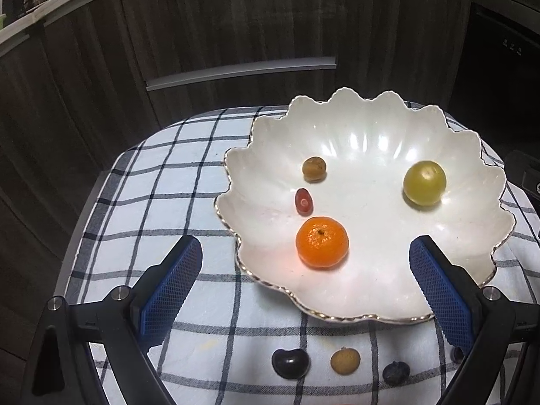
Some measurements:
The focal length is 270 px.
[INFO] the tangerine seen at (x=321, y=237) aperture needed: 1.8 inches.
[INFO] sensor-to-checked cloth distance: 11.9 inches.
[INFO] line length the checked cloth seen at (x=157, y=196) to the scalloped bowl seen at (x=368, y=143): 11.0 inches.
